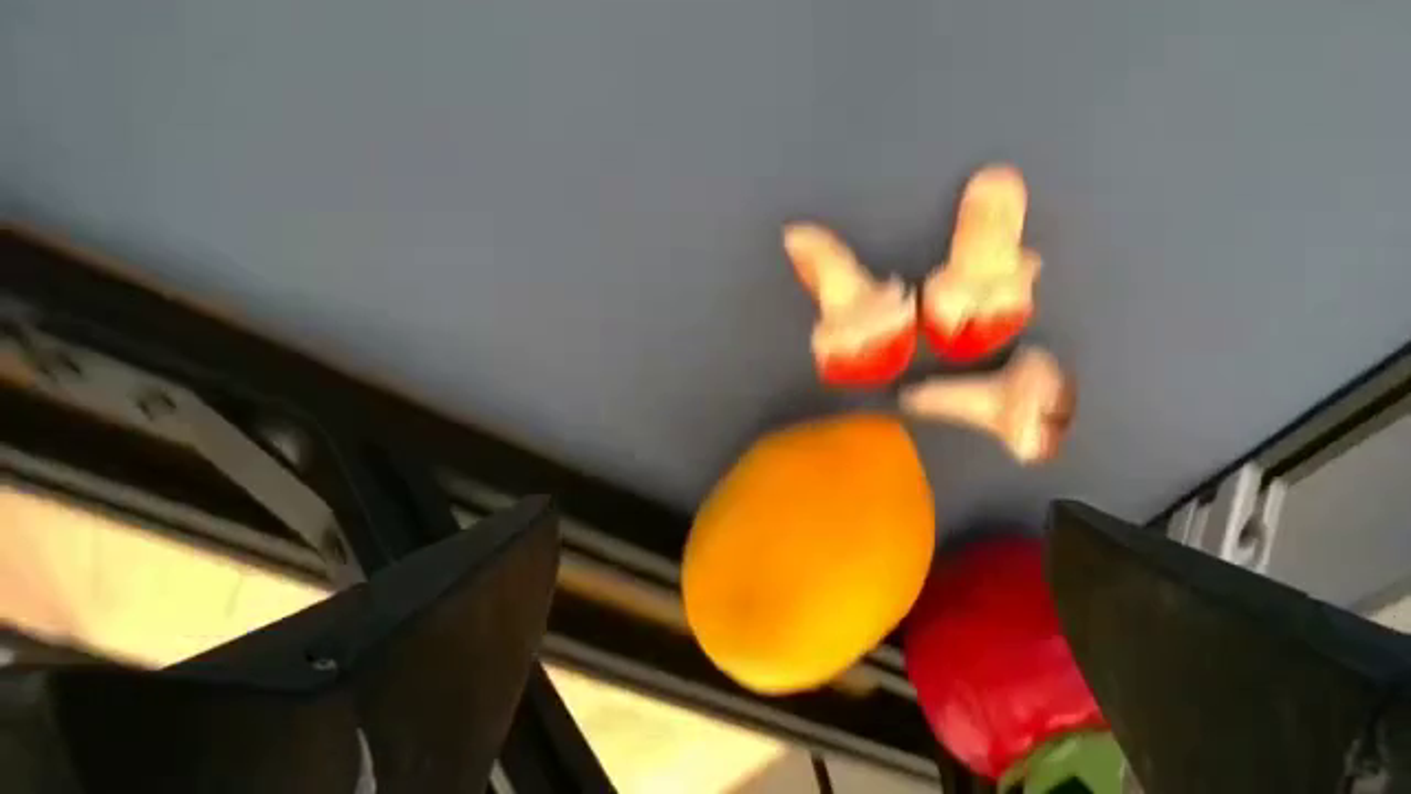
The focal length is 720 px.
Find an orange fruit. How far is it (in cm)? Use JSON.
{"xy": [810, 543], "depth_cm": 16.1}
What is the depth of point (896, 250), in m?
0.169
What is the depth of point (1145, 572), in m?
0.083
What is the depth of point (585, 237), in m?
0.169
